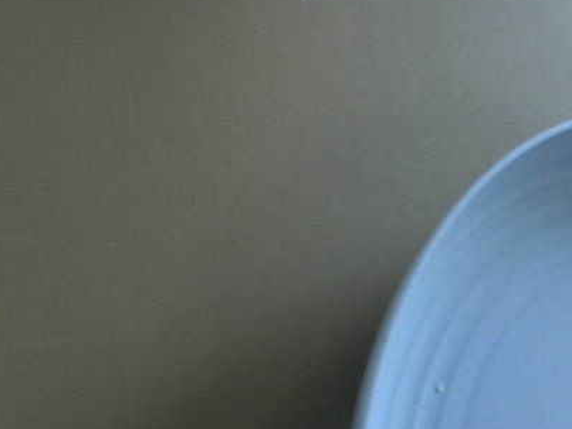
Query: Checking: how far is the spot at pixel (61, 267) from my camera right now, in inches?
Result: Roughly 7.1 inches.
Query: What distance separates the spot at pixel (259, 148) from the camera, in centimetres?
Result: Close to 20.2 centimetres.
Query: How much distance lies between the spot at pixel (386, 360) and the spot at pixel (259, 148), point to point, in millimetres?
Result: Somewhere around 73 millimetres.
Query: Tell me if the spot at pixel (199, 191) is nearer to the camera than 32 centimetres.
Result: Yes.
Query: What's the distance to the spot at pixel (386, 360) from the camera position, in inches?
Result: About 6.8 inches.
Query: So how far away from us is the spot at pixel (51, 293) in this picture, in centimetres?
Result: Looks like 17.9 centimetres.
